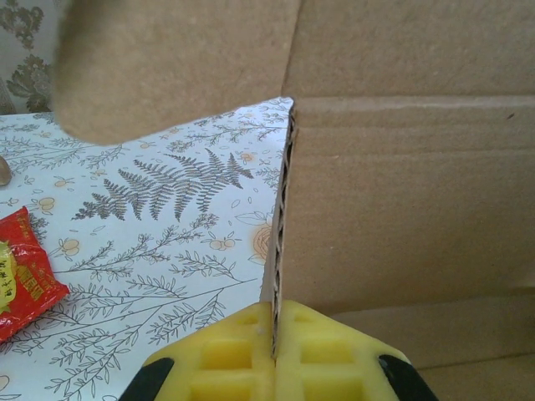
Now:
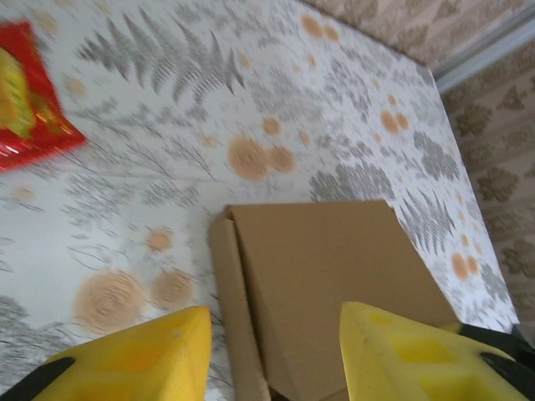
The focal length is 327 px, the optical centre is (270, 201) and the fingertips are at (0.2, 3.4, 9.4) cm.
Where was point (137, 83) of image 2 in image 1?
[135, 219]
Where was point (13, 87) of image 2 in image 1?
[1, 267]
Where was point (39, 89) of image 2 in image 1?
[27, 261]
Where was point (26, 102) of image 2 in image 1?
[11, 277]
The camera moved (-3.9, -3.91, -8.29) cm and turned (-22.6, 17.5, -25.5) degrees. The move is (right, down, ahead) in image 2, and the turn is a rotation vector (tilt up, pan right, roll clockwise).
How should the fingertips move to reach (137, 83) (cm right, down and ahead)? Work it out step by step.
In image 1: (135, 219)
Lens distortion: small
Without the rotation = (135, 219) rotated by (22.6, -17.5, 25.5) degrees = (16, -33)
Shift in x = 16 − 137 = -121 px
Pixels from centre = 16 − 270 = -254 px
Depth = (focal length × move right − pixels from centre × move ahead) / shift = (327 × (-3.9) − (-254) × (-8.29)) / (-121) = (-1275.3 − 2105.66) / (-121) = -3380.96 / (-121) = 27.9 cm
Right of the camera = (x − centre x) × depth / focal length = (137 − 270) × 27.9 / 327 = -11.3 cm
Down from the camera = (y − centre y) × depth / focal length = (83 − 201) × 27.9 / 327 = -10.1 cm
Offset = (right, down, depth) − fingertips = (-11.3, -10.1, 27.9) − (0.2, 3.4, 9.4) = (-11.5, -13.5, 18.5) cm
Would the fingertips close on that exact spot? no
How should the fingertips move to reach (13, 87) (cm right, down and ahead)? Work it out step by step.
In image 1: (1, 267)
Lens distortion: small
Without the rotation = (1, 267) rotated by (22.6, -17.5, 25.5) degrees = (-243, -84)
Shift in x = -243 − 13 = -256 px
Pixels from centre = -243 − 270 = -513 px
Depth = (focal length × move right − pixels from centre × move ahead) / shift = (327 × (-3.9) − (-513) × (-8.29)) / (-256) = (-1275.3 − 4252.77) / (-256) = -5528.07 / (-256) = 21.6 cm
Right of the camera ≈ -17.2 cm
Down from the camera ≈ -7.6 cm
Offset = (right, down, depth) − fingertips = (-17.2, -7.6, 21.6) − (0.2, 3.4, 9.4) = (-17.4, -11.0, 12.2) cm
Would the fingertips close on that exact spot? no
